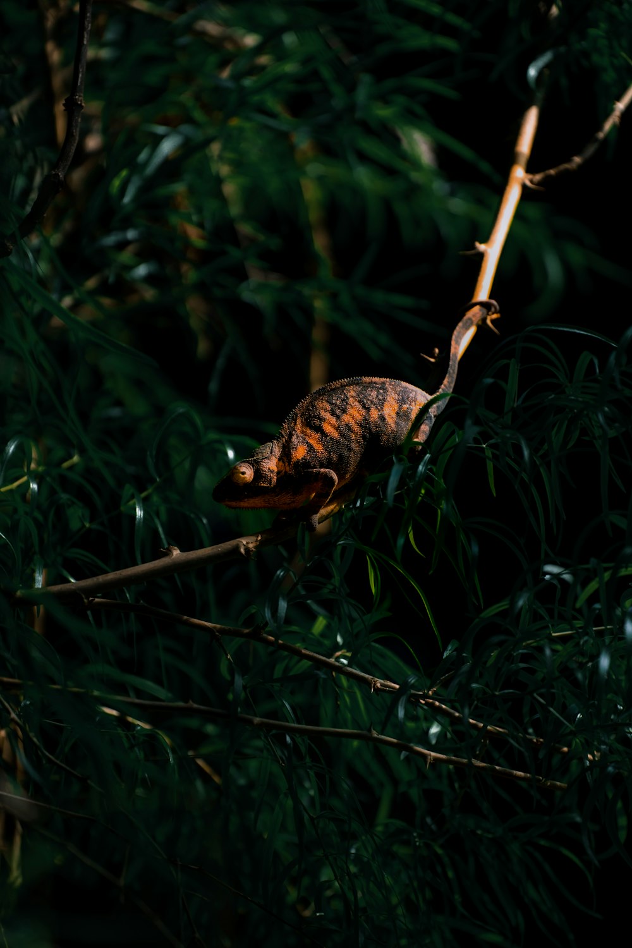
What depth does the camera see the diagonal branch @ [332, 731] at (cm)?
Somewhere near 86.4 centimeters.

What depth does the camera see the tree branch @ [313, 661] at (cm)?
Somewhere near 85.9 centimeters.

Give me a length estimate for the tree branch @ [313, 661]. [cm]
31.9 centimeters.

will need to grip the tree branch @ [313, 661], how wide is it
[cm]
About 0.7 centimeters, judging by the image.

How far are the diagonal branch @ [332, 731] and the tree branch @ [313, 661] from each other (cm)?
Estimated: 4.8 centimeters.

